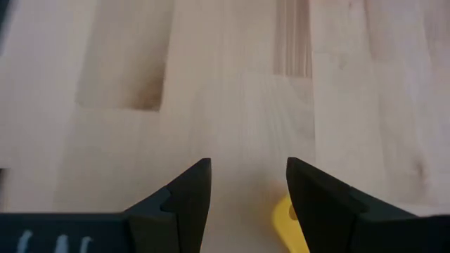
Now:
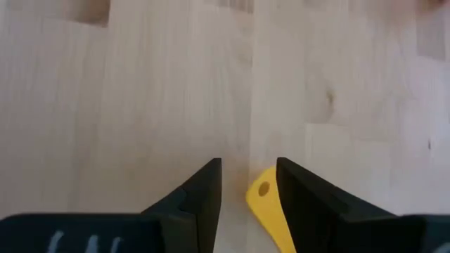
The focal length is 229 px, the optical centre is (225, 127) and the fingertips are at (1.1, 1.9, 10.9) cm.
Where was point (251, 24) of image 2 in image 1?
[310, 89]
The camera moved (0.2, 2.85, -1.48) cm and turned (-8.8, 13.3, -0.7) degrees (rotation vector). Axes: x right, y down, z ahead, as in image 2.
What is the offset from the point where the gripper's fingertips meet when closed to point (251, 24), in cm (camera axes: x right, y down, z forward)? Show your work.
Match in image 1: (310, 89)
Lens distortion: small
With the camera's turn undone = (310, 89) rotated by (8.8, -13.3, 0.7) degrees = (256, 55)
Disparity in y = 55 - 24 = 31 px
Pixels from centre = 55 - 127 = -72 px
Depth = (focal length * move down - pixels from centre * move ahead) / disparity = (229 * 2.85 - (-72) * (-1.48)) / 31 = (652.65 - 106.56) / 31 = 546.09 / 31 = 17.6 cm
Right of the camera = (x - centre x) * depth / focal length = (251 - 225) * 17.6 / 229 = 2.0 cm
Down from the camera = (y - centre y) * depth / focal length = (24 - 127) * 17.6 / 229 = -7.9 cm
From the fingertips = (right, down, depth) - fingertips = (2.0, -7.9, 17.6) - (1.1, 1.9, 10.9) = (0.9, -9.8, 6.7) cm
If I closed now, would that point be between the fingertips? no
